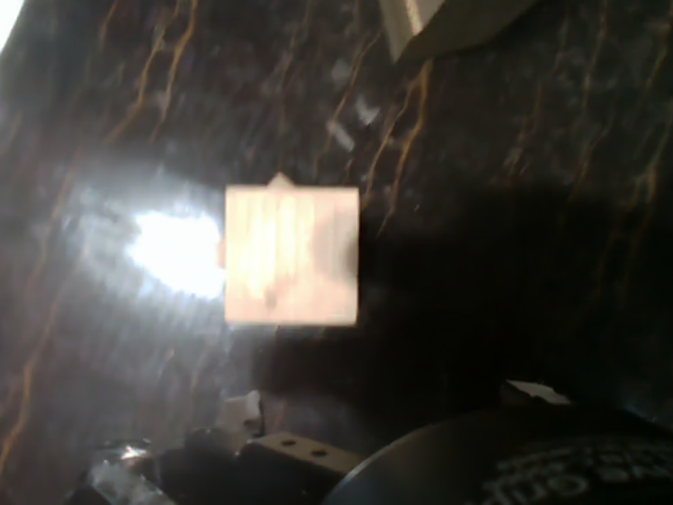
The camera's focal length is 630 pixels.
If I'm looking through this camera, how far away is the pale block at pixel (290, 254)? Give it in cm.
22.8 centimetres

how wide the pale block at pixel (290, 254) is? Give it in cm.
4.7 centimetres

